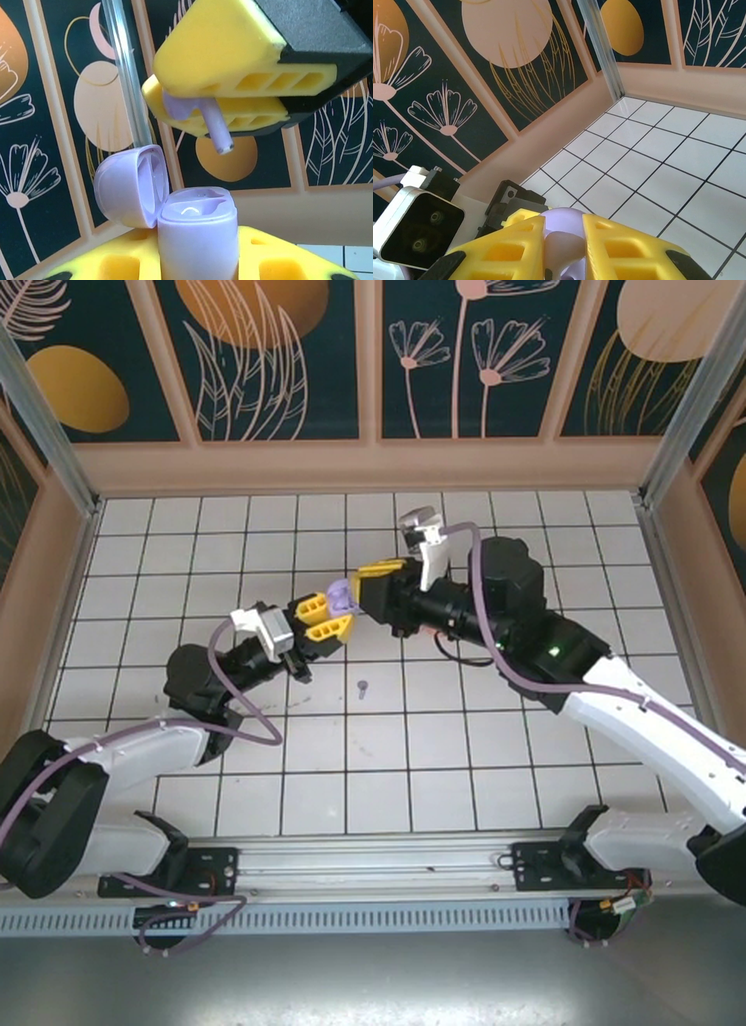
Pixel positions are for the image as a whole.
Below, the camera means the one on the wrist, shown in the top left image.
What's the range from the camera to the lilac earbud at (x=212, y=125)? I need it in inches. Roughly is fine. 4 in, roughly.
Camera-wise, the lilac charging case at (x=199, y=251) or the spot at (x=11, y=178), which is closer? The lilac charging case at (x=199, y=251) sits closer.
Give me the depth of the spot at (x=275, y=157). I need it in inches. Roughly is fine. Around 29 in.
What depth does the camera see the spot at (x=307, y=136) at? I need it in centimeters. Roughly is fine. Roughly 69 cm from the viewpoint.
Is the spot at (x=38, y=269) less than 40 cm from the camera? No.
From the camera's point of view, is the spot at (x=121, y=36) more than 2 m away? No.
